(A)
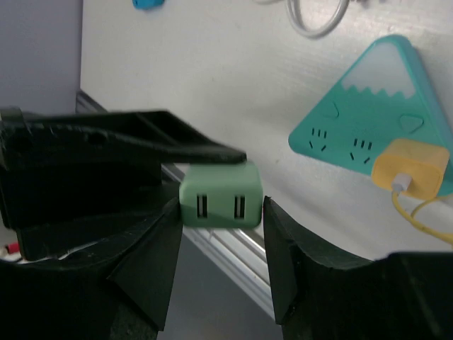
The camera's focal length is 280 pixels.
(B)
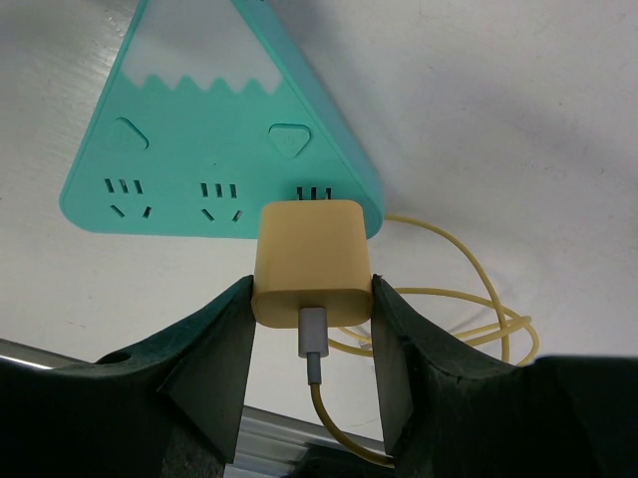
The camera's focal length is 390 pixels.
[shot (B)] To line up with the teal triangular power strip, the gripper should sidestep left.
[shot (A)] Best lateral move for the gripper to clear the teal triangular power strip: left.
